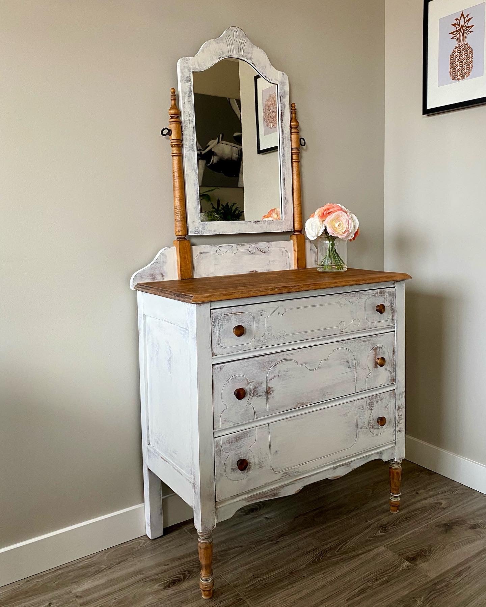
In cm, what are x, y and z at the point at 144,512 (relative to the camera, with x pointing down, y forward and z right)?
(81, 205, -38)

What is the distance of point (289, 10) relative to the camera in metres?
2.23

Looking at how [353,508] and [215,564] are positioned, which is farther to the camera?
[353,508]

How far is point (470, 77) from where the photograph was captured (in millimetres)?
2154

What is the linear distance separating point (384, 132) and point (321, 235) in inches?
33.5

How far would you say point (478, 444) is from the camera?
231 cm

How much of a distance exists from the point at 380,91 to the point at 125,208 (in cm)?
147

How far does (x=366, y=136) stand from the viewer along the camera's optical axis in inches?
100

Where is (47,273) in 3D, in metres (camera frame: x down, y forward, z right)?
(-0.10, 1.78, -0.66)

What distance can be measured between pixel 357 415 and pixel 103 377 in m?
0.95

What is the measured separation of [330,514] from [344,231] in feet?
3.81

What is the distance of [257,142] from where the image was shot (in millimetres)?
2160

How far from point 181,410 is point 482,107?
1.72 m

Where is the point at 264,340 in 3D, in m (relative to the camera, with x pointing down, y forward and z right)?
(0.12, 1.71, 0.07)

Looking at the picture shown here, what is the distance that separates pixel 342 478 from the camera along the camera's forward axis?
8.10ft

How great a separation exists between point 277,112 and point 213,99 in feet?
1.03

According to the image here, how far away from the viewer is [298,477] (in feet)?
6.03

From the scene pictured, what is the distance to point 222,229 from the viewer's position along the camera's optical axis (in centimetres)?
209

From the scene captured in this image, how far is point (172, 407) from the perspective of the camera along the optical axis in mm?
1764

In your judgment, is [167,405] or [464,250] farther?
[464,250]

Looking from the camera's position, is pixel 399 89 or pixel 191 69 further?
pixel 399 89
